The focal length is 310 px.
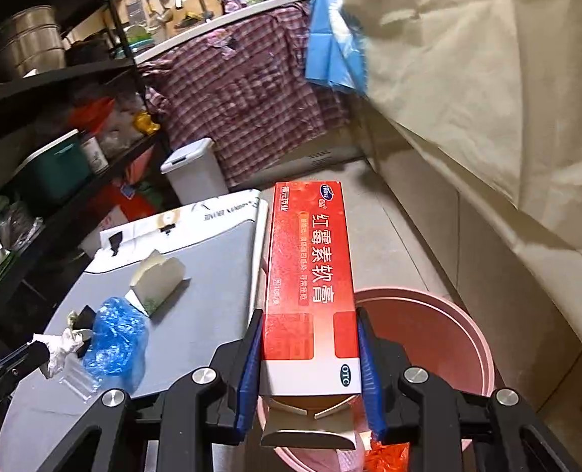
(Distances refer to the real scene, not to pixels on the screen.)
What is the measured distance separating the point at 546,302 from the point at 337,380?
0.272 m

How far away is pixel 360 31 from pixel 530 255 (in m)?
0.458

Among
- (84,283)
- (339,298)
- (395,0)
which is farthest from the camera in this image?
(84,283)

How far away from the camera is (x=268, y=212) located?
22.59 inches

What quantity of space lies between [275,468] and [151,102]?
4.373 ft

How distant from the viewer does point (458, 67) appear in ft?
0.712

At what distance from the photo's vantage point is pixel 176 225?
0.619 metres

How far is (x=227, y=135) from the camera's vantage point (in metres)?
1.291

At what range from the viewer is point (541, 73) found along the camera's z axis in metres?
0.112

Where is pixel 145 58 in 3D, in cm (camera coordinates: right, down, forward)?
(-64.6, -77.7, 107.9)

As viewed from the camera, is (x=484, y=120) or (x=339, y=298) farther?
(x=484, y=120)

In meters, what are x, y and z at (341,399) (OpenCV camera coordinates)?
(0.016, 0.055, 0.092)

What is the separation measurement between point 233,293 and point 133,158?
2.855ft

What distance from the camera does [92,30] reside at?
1.251 metres

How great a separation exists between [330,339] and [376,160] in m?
0.978

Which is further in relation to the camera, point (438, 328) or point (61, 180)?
point (61, 180)

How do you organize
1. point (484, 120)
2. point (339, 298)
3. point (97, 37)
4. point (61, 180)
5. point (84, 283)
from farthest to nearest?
point (97, 37)
point (61, 180)
point (84, 283)
point (484, 120)
point (339, 298)

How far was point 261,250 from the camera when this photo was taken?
1.548ft

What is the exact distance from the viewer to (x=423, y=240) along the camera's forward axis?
0.830 metres

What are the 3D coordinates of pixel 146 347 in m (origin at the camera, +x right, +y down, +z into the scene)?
(-0.194, 0.146, 0.362)

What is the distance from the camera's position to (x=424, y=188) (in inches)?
22.96

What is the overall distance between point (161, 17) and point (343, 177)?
4.850 ft

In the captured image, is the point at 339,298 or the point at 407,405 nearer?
the point at 407,405
